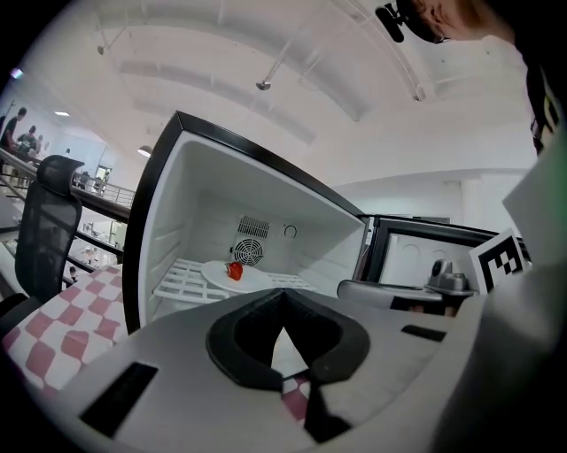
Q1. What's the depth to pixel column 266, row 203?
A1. Roughly 300 mm

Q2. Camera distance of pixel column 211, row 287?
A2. Roughly 204 mm

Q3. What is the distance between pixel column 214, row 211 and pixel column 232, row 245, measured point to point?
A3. Roughly 101 mm

